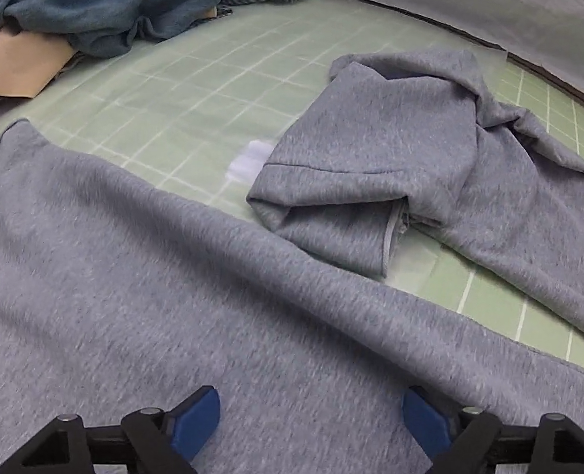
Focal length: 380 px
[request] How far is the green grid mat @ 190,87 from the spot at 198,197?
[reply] ~13.4 cm
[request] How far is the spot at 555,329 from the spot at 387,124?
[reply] ~17.0 cm
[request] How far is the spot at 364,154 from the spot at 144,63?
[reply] ~24.7 cm
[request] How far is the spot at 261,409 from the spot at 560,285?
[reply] ~18.1 cm
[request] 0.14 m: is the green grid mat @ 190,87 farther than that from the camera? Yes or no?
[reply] yes
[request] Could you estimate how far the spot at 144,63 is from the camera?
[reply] ~32.6 cm
